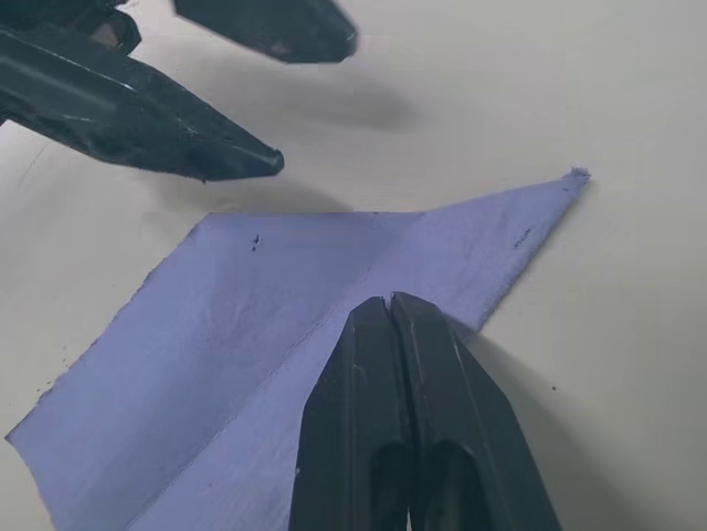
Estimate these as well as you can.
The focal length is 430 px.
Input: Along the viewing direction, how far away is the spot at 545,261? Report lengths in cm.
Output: 9.5 cm
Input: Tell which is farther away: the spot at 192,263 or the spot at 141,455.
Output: the spot at 192,263
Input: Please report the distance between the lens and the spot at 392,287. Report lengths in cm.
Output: 10.5 cm
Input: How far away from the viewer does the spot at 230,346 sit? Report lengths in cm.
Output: 11.6 cm
